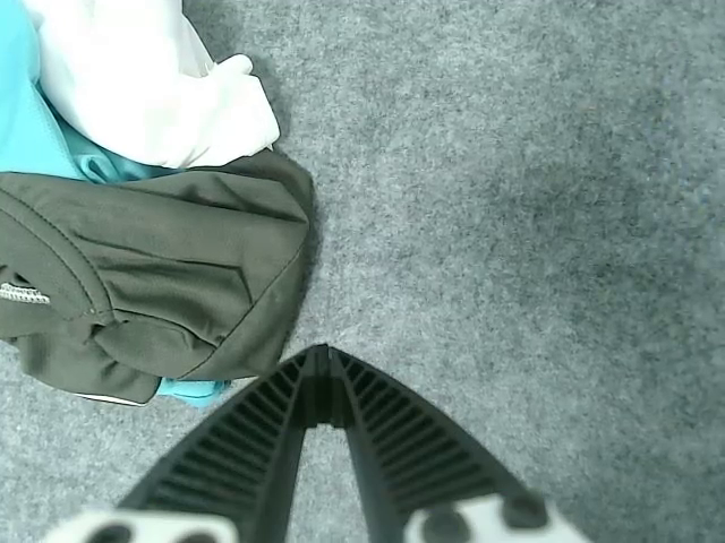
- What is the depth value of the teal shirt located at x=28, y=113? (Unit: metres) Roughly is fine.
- Approx. 0.20 m
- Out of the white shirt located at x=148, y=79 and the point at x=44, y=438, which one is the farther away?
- The point at x=44, y=438
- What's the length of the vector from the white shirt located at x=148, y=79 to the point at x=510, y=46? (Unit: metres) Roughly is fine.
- Approx. 0.16 m
